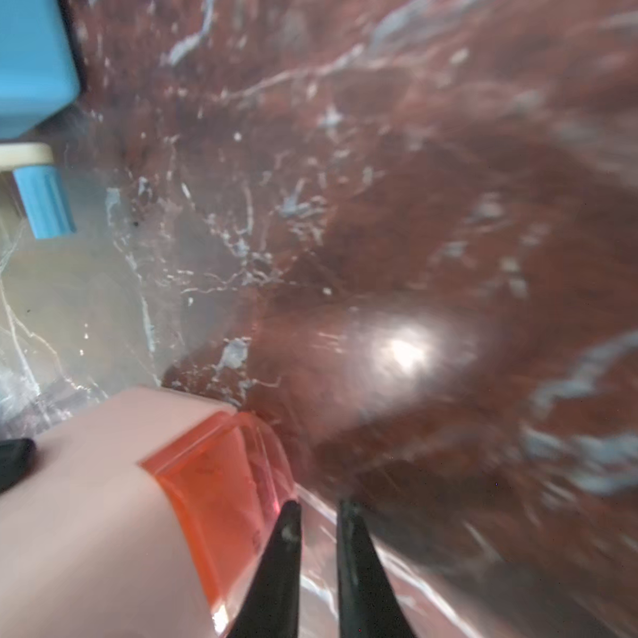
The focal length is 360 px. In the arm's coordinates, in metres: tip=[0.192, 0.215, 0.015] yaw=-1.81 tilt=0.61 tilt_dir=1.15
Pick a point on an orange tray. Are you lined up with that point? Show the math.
Orange tray: pixel (224, 496)
Going straight down, the gripper lands at: (335, 497)
Offset right in the picture ≈ -0.022 m
Offset up in the picture ≈ 0.004 m
Picture right, in the arm's axes = (cos(yaw), sin(yaw)) = (cos(-1.81), sin(-1.81)) = (-0.237, -0.972)
Picture up, in the arm's axes = (-sin(yaw), cos(yaw)) = (0.972, -0.237)
Move = offset right · picture right + offset up · picture up = -0.022 · (-0.237, -0.972) + 0.004 · (0.972, -0.237) = (0.009, 0.020) m
New position = tip + move = (0.192, 0.215) + (0.009, 0.020) = (0.201, 0.235) m
Distance to move = √(0.009² + 0.020²) = 0.022 m
Lined up (within 0.02 m)? 0.022 ≥ 0.02, so no
